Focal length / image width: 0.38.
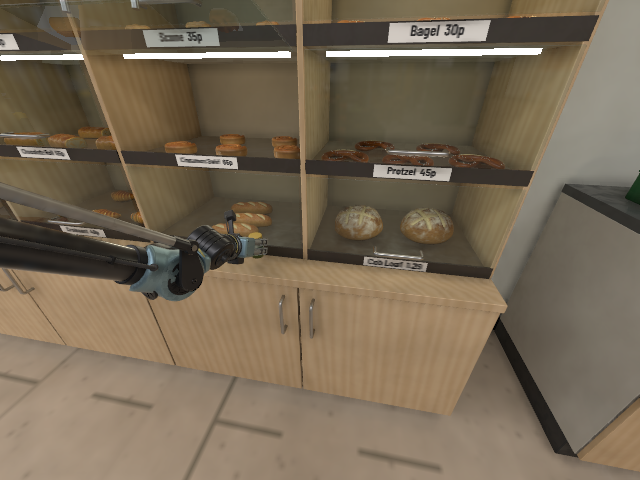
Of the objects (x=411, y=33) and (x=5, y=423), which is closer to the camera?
(x=411, y=33)

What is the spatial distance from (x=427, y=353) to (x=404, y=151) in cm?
66.3

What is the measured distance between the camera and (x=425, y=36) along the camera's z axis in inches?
22.06

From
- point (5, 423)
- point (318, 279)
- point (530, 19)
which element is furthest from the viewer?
point (5, 423)

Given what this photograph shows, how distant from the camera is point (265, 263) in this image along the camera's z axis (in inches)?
34.89

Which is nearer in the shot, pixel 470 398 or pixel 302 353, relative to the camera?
pixel 302 353

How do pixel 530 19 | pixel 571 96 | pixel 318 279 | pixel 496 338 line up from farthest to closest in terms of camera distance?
pixel 496 338 > pixel 571 96 > pixel 318 279 > pixel 530 19

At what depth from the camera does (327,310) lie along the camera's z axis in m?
0.862

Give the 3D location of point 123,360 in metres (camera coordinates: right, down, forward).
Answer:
(-1.009, 0.619, 1.341)

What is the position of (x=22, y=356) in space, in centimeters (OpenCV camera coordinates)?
(-154.6, 60.5, 135.7)

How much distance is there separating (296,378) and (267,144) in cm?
96.4

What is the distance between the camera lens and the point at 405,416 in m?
1.121

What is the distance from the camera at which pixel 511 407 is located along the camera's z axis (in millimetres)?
1155

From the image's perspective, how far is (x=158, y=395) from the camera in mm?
1190

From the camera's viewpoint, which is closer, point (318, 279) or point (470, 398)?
point (318, 279)

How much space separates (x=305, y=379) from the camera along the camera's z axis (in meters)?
1.077

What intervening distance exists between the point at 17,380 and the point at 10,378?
0.145 feet

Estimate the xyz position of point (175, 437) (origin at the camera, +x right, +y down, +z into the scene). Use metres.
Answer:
(-0.579, 0.792, 1.047)

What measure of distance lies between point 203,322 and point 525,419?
140.3 cm

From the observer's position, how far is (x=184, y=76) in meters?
1.074

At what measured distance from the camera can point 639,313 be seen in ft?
2.489

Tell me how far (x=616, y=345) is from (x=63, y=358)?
7.642 feet

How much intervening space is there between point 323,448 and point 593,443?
2.998 ft
